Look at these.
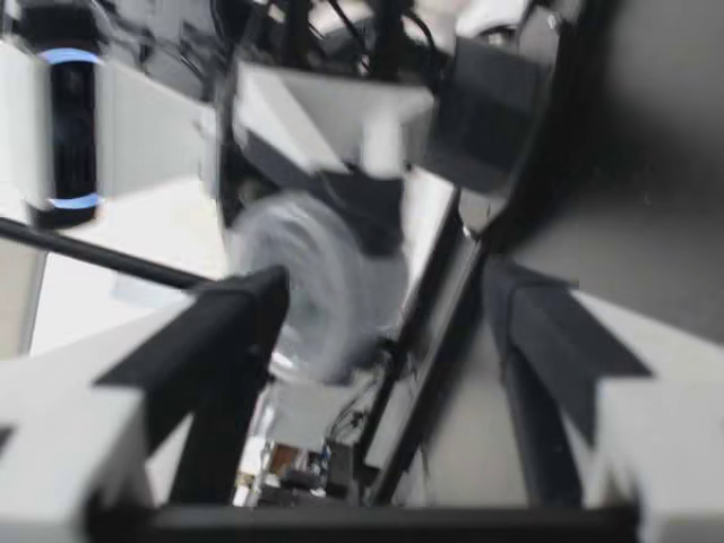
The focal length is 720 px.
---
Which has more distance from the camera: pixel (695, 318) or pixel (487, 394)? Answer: Pixel (487, 394)
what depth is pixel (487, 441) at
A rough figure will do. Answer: 0.53 metres
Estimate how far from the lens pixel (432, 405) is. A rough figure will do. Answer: 0.72 metres
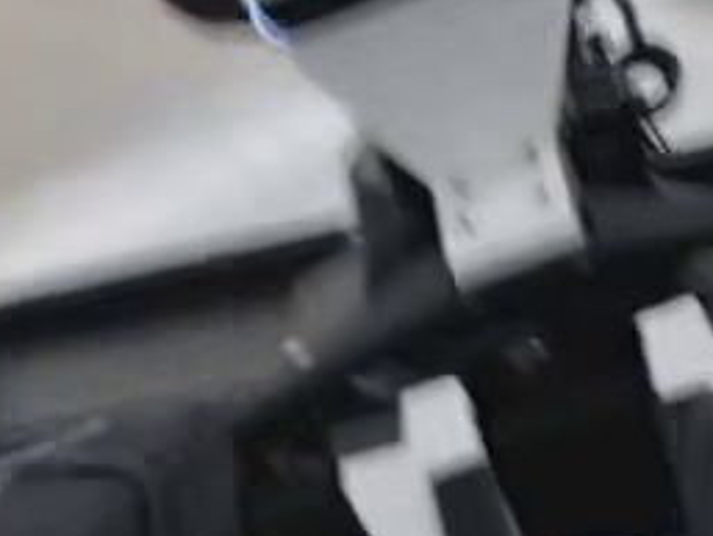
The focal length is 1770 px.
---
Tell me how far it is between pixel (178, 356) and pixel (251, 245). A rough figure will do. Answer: 0.09 metres
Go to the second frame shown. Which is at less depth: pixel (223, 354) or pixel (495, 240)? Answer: Pixel (495, 240)
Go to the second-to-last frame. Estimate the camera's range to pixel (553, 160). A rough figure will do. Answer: 0.57 metres
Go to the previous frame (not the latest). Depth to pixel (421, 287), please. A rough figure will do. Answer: 0.86 metres
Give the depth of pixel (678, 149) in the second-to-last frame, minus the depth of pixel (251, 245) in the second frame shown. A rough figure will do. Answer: -0.53 metres
